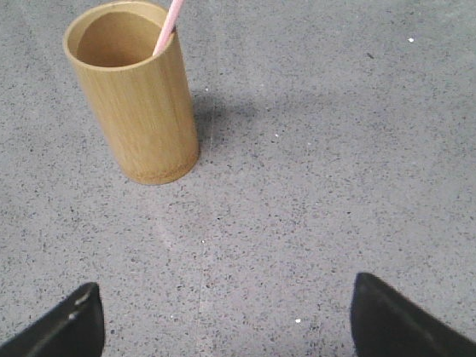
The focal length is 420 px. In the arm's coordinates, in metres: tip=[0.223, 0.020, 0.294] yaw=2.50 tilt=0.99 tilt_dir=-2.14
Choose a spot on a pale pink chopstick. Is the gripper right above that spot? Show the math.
Pale pink chopstick: at (163, 42)
Spot straight below the gripper: below the image
Gap right in the image ≈ -0.051 m
Gap up in the image ≈ 0.212 m
Image right, in the arm's axes = (cos(yaw), sin(yaw)) = (cos(2.50), sin(2.50)) = (-0.801, 0.598)
Image up, in the arm's axes = (-sin(yaw), cos(yaw)) = (-0.598, -0.801)
Move = gap right × image right + gap up × image up = -0.051 × (-0.801, 0.598) + 0.212 × (-0.598, -0.801) = (-0.086, -0.200) m
Target = tip + move = (0.223, 0.020) + (-0.086, -0.200) = (0.137, -0.180) m
Length of the move = √((-0.086)² + (-0.200)²) = 0.218 m
Lined up (within 0.02 m)? 0.218 ≥ 0.02, so no
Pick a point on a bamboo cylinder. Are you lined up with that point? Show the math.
Bamboo cylinder: at (136, 91)
Spot straight below the gripper: below the image
Gap right in the image ≈ -0.071 m
Gap up in the image ≈ 0.184 m
Image right, in the arm's axes = (cos(yaw), sin(yaw)) = (cos(2.50), sin(2.50)) = (-0.801, 0.598)
Image up, in the arm's axes = (-sin(yaw), cos(yaw)) = (-0.598, -0.801)
Move = gap right × image right + gap up × image up = -0.071 × (-0.801, 0.598) + 0.184 × (-0.598, -0.801) = (-0.053, -0.190) m
Target = tip + move = (0.223, 0.020) + (-0.053, -0.190) = (0.170, -0.170) m
Length of the move = √((-0.053)² + (-0.190)²) = 0.197 m
Lined up (within 0.02 m)? 0.197 ≥ 0.02, so no
